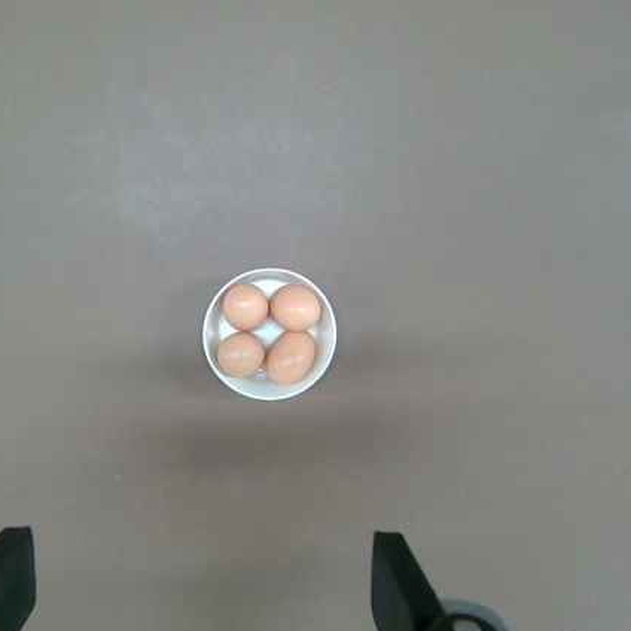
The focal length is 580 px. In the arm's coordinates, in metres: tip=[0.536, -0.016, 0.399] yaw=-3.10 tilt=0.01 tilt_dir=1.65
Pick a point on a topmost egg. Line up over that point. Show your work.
Topmost egg: pixel (244, 302)
Where the gripper would land: (230, 352)
Gap right in the image: about 0.014 m
Gap up in the image: about 0.043 m
Image right, in the arm's axes = (cos(yaw), sin(yaw)) = (cos(-3.10), sin(-3.10)) = (-0.999, -0.042)
Image up, in the arm's axes = (-sin(yaw), cos(yaw)) = (0.042, -0.999)
Move = gap right * image right + gap up * image up = 0.014 * (-0.999, -0.042) + 0.043 * (0.042, -0.999) = (-0.012, -0.044) m
Goal = tip + move = (0.536, -0.016) + (-0.012, -0.044) = (0.524, -0.060) m
Distance to move = sqrt((-0.012)^2 + (-0.044)^2) = 0.046 m
Lined up already (within 0.02 m)? 0.046 >= 0.02, so no
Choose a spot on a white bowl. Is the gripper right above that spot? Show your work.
White bowl: pixel (261, 387)
Where the gripper would land: (230, 352)
Gap right in the image: about 0.028 m
Gap up in the image: about -0.036 m
Image right, in the arm's axes = (cos(yaw), sin(yaw)) = (cos(-3.10), sin(-3.10)) = (-0.999, -0.042)
Image up, in the arm's axes = (-sin(yaw), cos(yaw)) = (0.042, -0.999)
Move = gap right * image right + gap up * image up = 0.028 * (-0.999, -0.042) + (-0.036) * (0.042, -0.999) = (-0.029, 0.035) m
Goal = tip + move = (0.536, -0.016) + (-0.029, 0.035) = (0.507, 0.019) m
Distance to move = sqrt((-0.029)^2 + 0.035^2) = 0.045 m
Lined up (within 0.02 m)? 0.045 >= 0.02, so no
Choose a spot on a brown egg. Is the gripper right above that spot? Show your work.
Brown egg: pixel (290, 357)
Where the gripper would land: (230, 352)
Gap right in the image: about 0.054 m
Gap up in the image: about -0.006 m
Image right, in the arm's axes = (cos(yaw), sin(yaw)) = (cos(-3.10), sin(-3.10)) = (-0.999, -0.042)
Image up, in the arm's axes = (-sin(yaw), cos(yaw)) = (0.042, -0.999)
Move = gap right * image right + gap up * image up = 0.054 * (-0.999, -0.042) + (-0.006) * (0.042, -0.999) = (-0.054, 0.004) m
Goal = tip + move = (0.536, -0.016) + (-0.054, 0.004) = (0.482, -0.012) m
Distance to move = sqrt((-0.054)^2 + 0.004^2) = 0.054 m
Lined up (within 0.02 m)? 0.054 >= 0.02, so no
